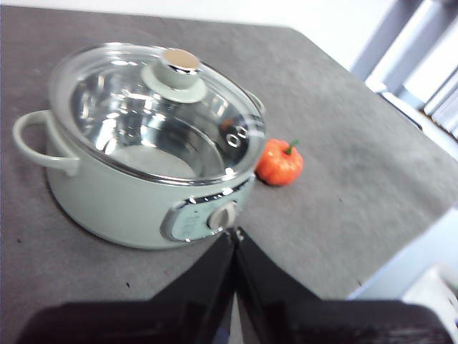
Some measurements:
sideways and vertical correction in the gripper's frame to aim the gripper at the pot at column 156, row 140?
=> 11.9 centimeters to the left and 5.6 centimeters down.
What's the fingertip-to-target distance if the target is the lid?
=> Approximately 36.8 centimeters.
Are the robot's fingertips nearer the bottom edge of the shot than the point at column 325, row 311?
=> No.
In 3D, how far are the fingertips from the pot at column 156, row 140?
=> Approximately 38.9 centimeters.
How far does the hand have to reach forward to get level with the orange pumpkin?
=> Approximately 38.1 centimeters.
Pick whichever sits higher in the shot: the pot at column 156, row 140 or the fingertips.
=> The pot at column 156, row 140.
